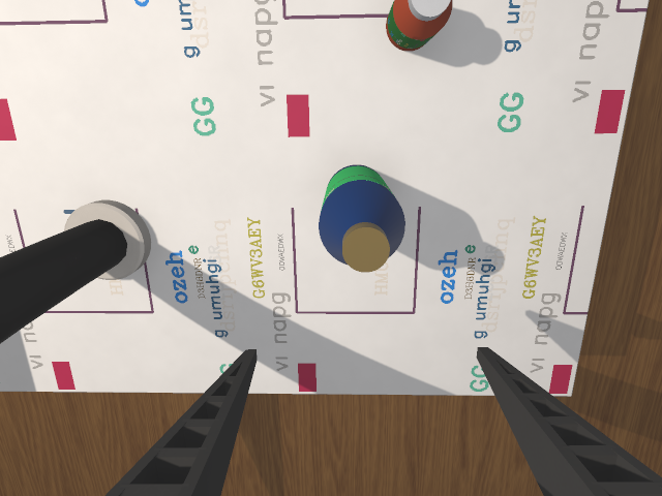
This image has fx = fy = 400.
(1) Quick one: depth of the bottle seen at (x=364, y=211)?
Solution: 279 mm
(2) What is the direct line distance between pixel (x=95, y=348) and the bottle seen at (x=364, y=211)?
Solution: 424 mm
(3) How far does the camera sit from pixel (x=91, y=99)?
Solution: 421 mm
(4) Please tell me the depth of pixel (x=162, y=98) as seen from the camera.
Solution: 419 mm
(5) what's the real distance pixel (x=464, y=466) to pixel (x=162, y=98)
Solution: 1446 mm
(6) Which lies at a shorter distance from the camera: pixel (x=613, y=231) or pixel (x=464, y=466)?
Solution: Pixel (x=613, y=231)
